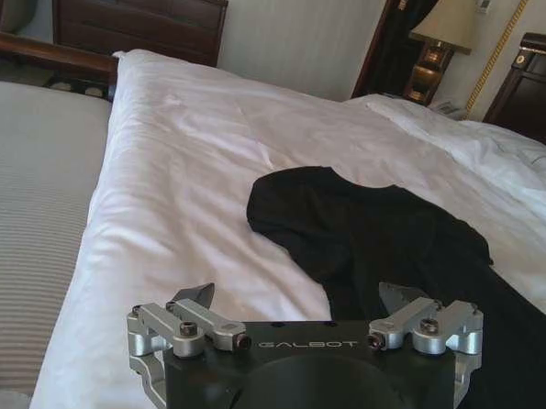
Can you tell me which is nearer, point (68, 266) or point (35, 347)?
point (35, 347)

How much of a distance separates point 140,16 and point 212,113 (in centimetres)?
210.5

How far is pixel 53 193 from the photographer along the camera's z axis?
0.78 metres

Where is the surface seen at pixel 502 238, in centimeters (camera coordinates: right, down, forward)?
(51.6, 7.8, 80.0)

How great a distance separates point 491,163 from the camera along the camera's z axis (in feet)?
3.97

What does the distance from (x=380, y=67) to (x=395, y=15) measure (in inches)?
18.73

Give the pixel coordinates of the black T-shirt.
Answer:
(386, 243)

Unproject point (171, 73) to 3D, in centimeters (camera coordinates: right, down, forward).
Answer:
(-35.1, -45.1, 125.3)

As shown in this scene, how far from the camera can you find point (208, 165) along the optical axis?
0.71 m

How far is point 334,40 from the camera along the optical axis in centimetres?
353.1

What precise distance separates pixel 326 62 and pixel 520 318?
3.51 meters

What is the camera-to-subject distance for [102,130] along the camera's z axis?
1.13 metres

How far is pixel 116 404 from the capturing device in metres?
0.28

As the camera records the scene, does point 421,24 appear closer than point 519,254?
No

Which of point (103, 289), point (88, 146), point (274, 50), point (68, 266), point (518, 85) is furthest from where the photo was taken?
point (274, 50)

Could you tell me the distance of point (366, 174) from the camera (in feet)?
2.93

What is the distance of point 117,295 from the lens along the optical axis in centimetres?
38.0

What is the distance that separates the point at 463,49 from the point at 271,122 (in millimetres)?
2021
